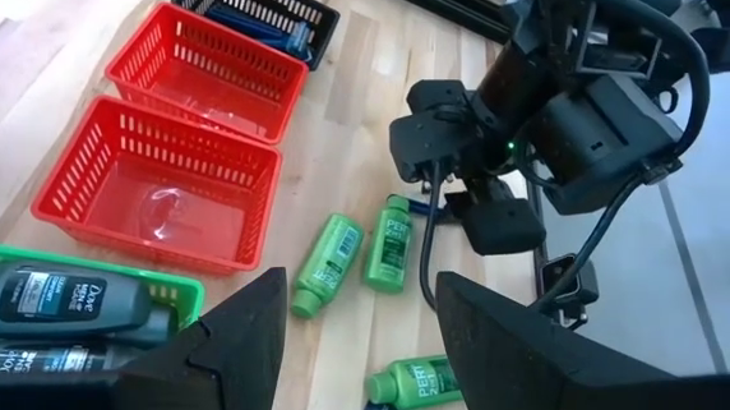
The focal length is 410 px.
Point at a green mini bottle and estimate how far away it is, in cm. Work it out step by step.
Location: (386, 268)
Opposite edges: (373, 241), (408, 246)
Apparent span = √((408 − 373)² + (246 − 241)²) = 35 px
Physical span ≈ 3.3 cm
Distance = focal length × physical span ÷ apparent span = 410 × 3.3 ÷ 35 = 38.7 cm
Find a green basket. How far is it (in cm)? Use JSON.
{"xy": [178, 291], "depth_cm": 27.7}
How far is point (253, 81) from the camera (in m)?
0.43
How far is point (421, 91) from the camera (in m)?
0.40
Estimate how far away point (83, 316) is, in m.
0.23
